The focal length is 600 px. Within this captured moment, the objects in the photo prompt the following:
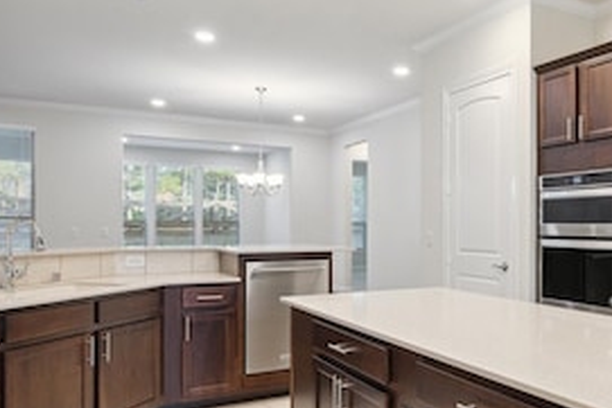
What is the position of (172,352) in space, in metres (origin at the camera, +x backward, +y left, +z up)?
(-4.04, 0.78, -0.95)

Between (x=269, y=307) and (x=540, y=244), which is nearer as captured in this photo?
(x=540, y=244)

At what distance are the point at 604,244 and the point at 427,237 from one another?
178 cm

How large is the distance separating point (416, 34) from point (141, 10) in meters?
2.04

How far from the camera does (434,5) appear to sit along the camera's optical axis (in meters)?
4.17

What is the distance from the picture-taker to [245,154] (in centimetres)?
992

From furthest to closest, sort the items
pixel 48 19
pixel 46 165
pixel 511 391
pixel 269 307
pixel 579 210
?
pixel 46 165 → pixel 48 19 → pixel 269 307 → pixel 579 210 → pixel 511 391

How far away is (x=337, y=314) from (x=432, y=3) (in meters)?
2.66

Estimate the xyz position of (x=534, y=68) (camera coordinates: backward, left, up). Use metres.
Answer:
(-3.73, -1.52, 0.89)

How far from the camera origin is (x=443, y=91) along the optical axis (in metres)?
4.64

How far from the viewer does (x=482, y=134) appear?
416 centimetres

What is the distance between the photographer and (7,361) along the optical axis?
3.06 m

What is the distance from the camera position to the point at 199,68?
6.33 metres

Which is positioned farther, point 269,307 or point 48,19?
point 48,19

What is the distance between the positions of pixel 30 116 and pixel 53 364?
225 inches

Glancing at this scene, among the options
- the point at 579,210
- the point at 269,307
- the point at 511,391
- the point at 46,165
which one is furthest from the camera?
the point at 46,165

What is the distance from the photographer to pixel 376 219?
8266 millimetres

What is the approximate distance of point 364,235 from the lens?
29.1ft

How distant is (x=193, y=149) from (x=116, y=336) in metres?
6.17

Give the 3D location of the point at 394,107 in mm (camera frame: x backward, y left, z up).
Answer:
(-7685, -1207, 1244)

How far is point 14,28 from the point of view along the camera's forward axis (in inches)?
210

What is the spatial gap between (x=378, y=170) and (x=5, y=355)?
18.9 feet

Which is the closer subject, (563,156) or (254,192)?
(563,156)
